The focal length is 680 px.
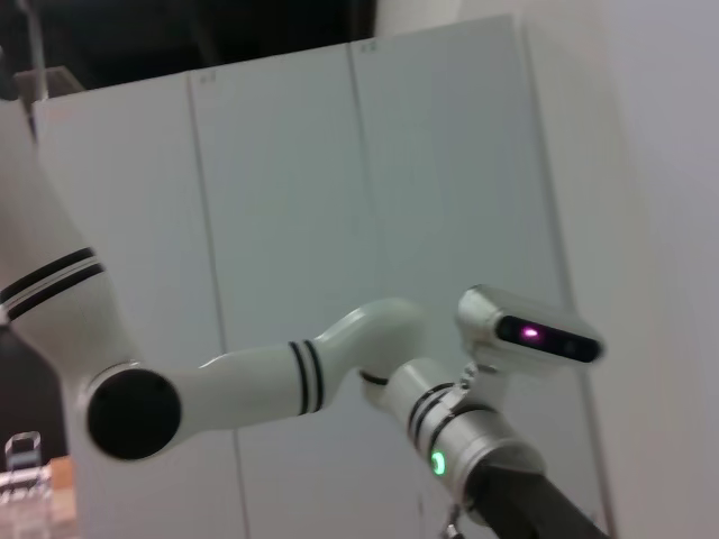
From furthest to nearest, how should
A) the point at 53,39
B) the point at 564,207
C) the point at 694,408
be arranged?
the point at 53,39
the point at 564,207
the point at 694,408

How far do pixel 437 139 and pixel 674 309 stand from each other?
630 millimetres

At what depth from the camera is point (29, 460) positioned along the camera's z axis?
3.996 metres

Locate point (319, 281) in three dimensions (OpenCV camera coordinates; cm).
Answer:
(-9.8, 1.9, 140.8)

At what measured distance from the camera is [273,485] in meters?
1.383

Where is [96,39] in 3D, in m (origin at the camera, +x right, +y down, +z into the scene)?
(-1.430, -1.227, 3.626)

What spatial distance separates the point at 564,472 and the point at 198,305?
811mm

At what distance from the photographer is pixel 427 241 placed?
1.408 m

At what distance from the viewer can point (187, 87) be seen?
1.430m

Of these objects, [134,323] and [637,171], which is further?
[134,323]

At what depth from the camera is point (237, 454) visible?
138.6cm

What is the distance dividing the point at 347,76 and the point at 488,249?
1.531 ft

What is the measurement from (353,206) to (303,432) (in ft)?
1.567

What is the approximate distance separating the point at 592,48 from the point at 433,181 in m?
0.422

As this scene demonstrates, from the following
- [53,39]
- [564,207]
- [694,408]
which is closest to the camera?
[694,408]

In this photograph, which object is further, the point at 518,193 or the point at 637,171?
the point at 518,193

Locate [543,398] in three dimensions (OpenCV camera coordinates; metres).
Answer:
(0.355, 0.255, 1.378)

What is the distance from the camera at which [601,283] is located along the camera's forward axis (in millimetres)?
1213

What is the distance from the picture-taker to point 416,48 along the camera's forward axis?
1431 mm

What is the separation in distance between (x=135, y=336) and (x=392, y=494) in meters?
0.615

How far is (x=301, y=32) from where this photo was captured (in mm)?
3592

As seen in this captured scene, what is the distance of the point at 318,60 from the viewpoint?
4.706 feet

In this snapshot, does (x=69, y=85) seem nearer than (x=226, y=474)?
No
